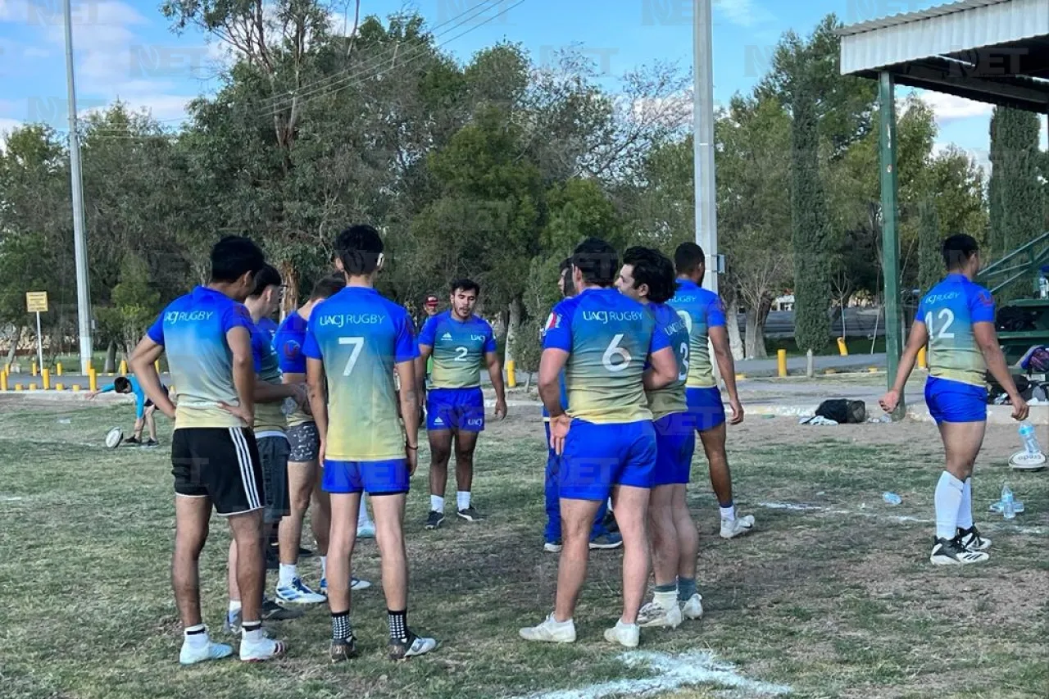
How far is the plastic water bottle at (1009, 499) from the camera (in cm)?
828.9
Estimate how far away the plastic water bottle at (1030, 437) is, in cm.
1018.0
